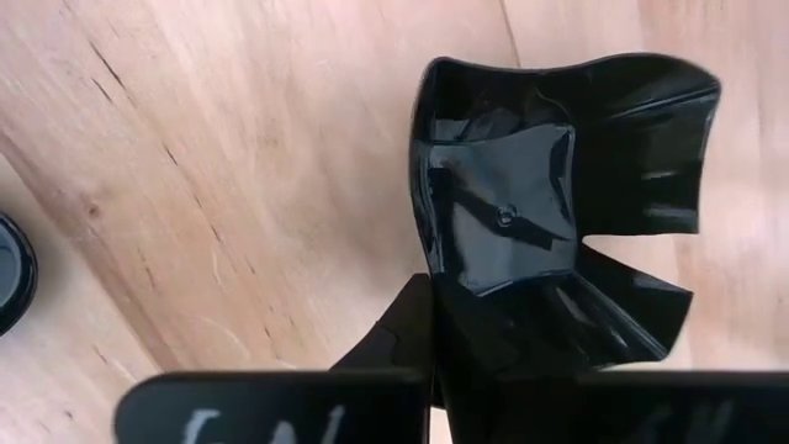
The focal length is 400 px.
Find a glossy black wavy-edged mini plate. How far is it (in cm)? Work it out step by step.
Pixel: (557, 152)
Edges: (415, 218), (696, 211)
Size in pixels = √((696 - 415)² + (218 - 211)²) = 281 px
True size ≈ 8.4 cm
Distance = focal length × true size / size in pixels = 400 × 8.4 / 281 = 12.0 cm
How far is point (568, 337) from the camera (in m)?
0.122
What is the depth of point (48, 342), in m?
0.102
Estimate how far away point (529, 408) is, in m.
0.048
